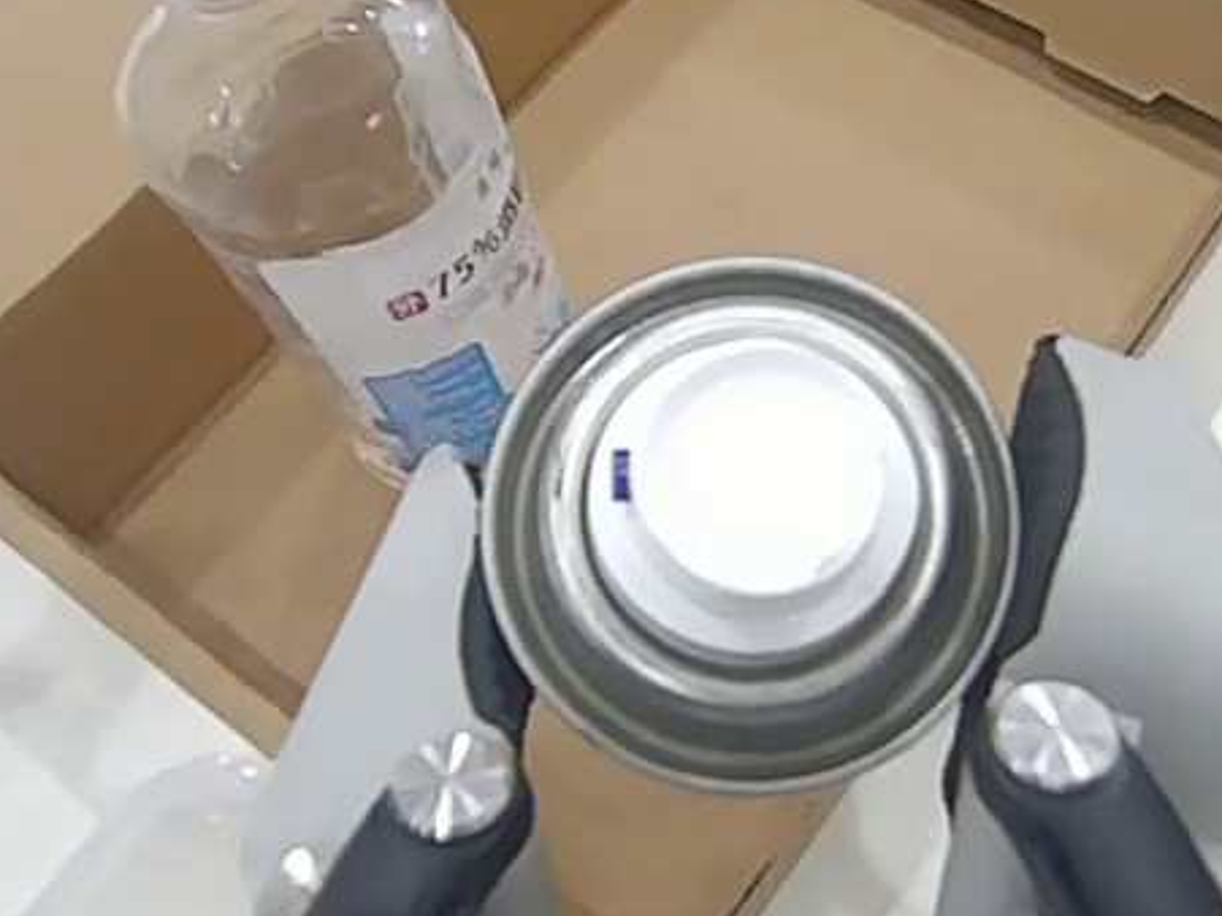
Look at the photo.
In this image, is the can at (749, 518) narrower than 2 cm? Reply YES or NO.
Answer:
NO
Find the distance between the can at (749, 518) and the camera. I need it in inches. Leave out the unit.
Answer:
3.4
